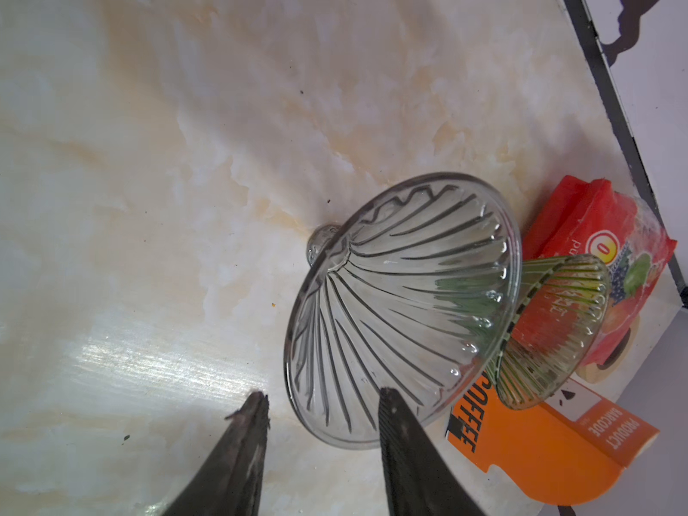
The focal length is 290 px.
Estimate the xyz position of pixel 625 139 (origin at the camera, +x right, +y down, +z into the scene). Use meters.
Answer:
(0.275, -0.109, 0.302)

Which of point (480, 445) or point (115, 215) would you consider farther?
point (480, 445)

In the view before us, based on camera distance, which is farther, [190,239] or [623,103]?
[623,103]

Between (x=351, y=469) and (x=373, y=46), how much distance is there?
311mm

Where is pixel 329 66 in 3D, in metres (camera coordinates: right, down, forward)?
(-0.008, -0.093, 0.146)

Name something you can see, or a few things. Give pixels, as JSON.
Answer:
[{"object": "clear ribbed glass dripper", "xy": [403, 308]}]

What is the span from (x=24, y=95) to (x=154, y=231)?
0.065m

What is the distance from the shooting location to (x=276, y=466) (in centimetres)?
22.6

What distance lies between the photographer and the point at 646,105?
0.977 feet

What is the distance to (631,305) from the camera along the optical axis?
0.280m

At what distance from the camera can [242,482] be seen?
68 millimetres

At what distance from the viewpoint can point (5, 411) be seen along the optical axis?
5.08 inches

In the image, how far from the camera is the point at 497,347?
5.74 inches

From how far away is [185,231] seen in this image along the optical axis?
14.0 cm

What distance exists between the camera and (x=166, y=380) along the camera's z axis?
0.162 metres

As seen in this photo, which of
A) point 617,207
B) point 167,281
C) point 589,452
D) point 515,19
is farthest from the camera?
point 617,207

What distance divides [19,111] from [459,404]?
0.367 m
